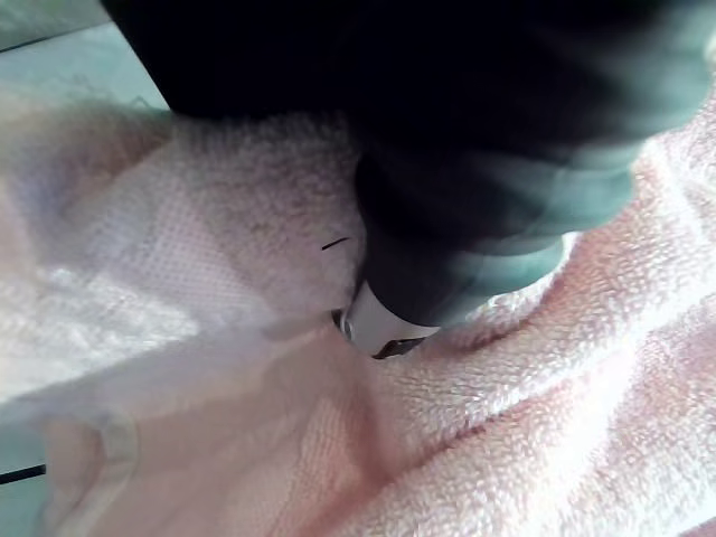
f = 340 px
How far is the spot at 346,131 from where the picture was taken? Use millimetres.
96
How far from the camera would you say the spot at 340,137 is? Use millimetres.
96
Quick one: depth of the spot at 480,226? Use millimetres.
78
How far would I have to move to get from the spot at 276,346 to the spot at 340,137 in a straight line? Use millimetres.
87
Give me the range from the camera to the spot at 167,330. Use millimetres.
123
